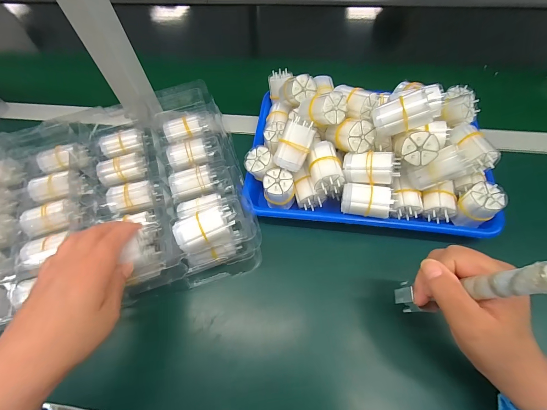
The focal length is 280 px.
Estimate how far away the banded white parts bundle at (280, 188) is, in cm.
37.2
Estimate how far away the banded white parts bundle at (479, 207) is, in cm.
34.7
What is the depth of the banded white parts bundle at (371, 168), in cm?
34.5
